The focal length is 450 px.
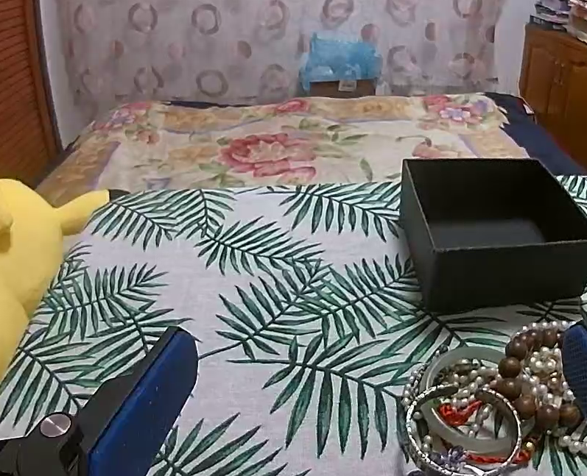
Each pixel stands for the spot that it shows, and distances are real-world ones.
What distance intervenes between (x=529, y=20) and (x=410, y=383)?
2359 mm

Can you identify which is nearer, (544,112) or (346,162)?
(346,162)

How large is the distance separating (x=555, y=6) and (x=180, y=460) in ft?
7.634

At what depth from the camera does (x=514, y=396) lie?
220 mm

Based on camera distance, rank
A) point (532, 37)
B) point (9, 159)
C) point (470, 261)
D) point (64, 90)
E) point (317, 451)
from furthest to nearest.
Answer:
point (64, 90), point (532, 37), point (9, 159), point (470, 261), point (317, 451)

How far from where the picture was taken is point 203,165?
1171mm

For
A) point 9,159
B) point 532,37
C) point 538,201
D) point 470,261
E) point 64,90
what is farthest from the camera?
point 64,90

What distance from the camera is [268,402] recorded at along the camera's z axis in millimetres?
256

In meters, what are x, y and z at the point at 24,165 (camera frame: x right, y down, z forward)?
(-0.765, -0.180, 1.100)

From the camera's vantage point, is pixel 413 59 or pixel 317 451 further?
pixel 413 59

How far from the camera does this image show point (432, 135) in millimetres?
1268

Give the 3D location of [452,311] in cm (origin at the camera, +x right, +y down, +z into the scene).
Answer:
(10.8, 5.2, 29.8)

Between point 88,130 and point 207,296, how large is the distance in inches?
50.17

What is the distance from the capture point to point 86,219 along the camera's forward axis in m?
0.726

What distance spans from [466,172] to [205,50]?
1.946 meters

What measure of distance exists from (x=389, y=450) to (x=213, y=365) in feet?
0.395

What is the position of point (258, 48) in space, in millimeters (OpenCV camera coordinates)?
(-194, -894, 2030)

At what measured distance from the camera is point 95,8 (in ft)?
6.133

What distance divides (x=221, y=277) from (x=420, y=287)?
15.1 cm

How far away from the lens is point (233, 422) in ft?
0.805

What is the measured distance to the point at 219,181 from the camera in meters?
1.085

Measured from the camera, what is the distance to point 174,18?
1.923 m

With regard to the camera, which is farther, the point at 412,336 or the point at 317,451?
the point at 412,336
